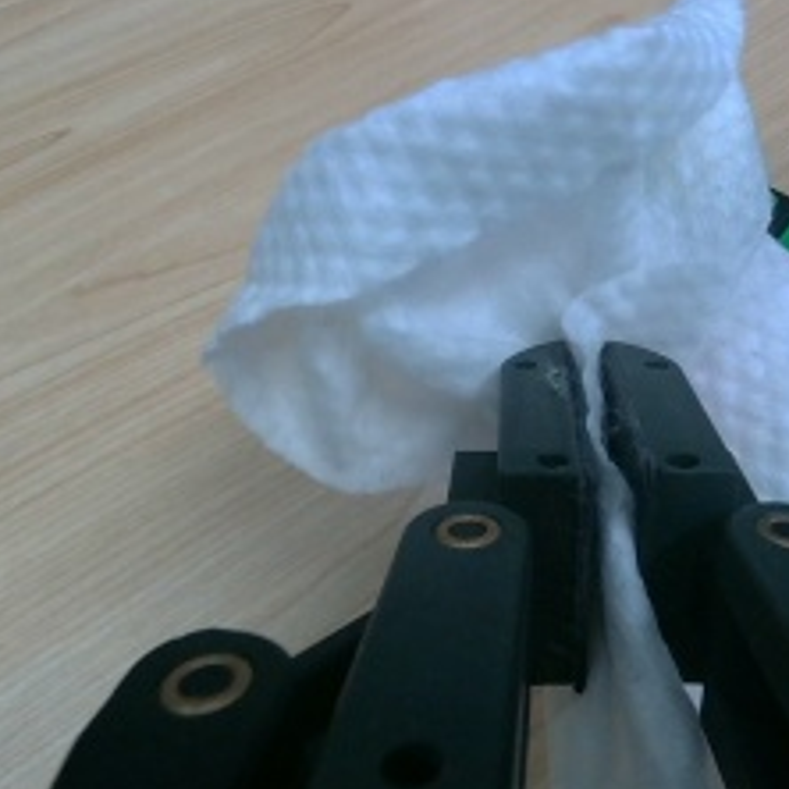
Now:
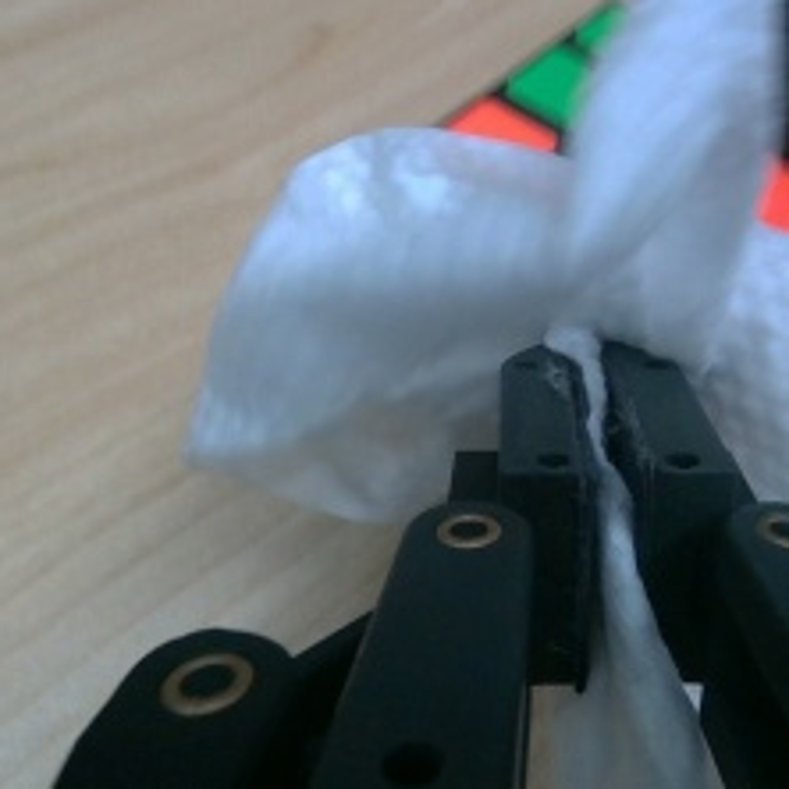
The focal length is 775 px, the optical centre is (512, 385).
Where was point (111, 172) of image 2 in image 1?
[204, 281]
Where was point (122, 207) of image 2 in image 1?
[216, 319]
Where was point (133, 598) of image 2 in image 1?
hidden
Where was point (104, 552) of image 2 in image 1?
hidden
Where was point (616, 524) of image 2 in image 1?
moved
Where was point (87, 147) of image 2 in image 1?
[180, 255]
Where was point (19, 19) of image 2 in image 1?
[110, 120]
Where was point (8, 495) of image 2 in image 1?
[123, 620]
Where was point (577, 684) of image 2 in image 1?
on the gripper
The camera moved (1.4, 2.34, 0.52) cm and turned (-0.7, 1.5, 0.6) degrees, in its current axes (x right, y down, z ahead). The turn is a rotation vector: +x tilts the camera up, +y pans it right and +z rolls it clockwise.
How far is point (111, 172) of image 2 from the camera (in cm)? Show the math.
In image 1: (204, 281)
Lens distortion: small
With the camera's turn undone = (204, 281) rotated by (0.7, -1.5, -0.6) degrees = (179, 274)
Shift in y = 274 − 172 = 102 px
Pixels from centre = 274 − 385 = -111 px
Depth = (focal length × move down − pixels from centre × move ahead) ÷ shift = (775 × 2.34 − (-111) × 0.52) ÷ 102 = (1813.5 − (-57.72)) ÷ 102 = 1871.22 ÷ 102 = 18.3 cm
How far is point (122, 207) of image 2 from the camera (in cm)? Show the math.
In image 1: (216, 319)
Lens distortion: small
With the camera's turn undone = (216, 319) rotated by (0.7, -1.5, -0.6) degrees = (191, 312)
Shift in y = 312 − 207 = 105 px
Pixels from centre = 312 − 385 = -73 px
Depth = (focal length × move down − pixels from centre × move ahead) ÷ shift = (775 × 2.34 − (-73) × 0.52) ÷ 105 = (1813.5 − (-37.96)) ÷ 105 = 1851.46 ÷ 105 = 17.6 cm
